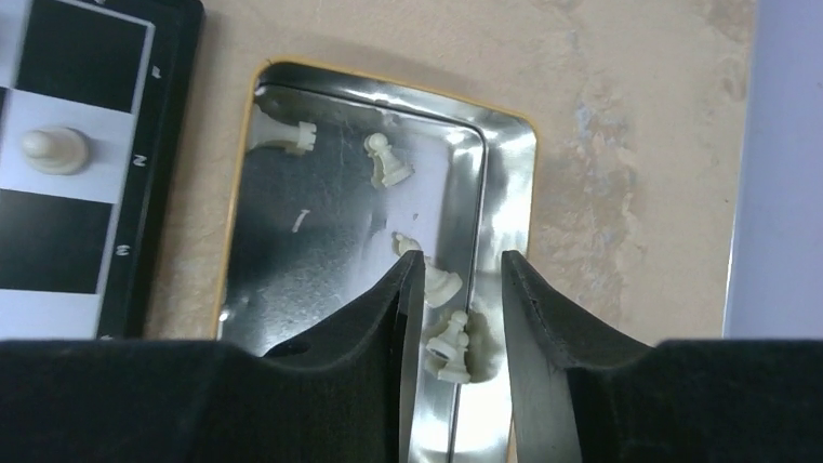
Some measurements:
the board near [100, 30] L/R of the fingertips: Left
gripper lateral delta to the white pawn near [389, 170]: Left by 3.3 cm
the board forward separation from the gripper tips along the gripper's axis: 6.3 cm
